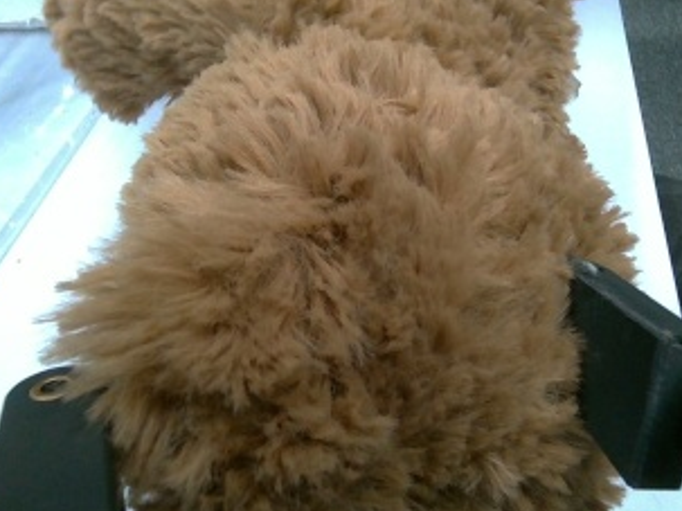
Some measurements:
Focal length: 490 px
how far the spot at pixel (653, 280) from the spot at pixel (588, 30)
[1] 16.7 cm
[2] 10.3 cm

[1] 16.7 cm

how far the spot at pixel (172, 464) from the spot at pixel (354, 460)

2.3 cm.

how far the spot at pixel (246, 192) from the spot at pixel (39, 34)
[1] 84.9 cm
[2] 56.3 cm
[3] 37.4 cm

[3] 37.4 cm

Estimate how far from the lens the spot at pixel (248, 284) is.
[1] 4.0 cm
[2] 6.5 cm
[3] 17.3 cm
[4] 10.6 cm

[2] 6.5 cm

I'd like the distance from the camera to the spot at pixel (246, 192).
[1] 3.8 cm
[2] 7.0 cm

[2] 7.0 cm

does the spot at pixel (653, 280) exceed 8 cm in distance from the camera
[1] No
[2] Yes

[2] Yes

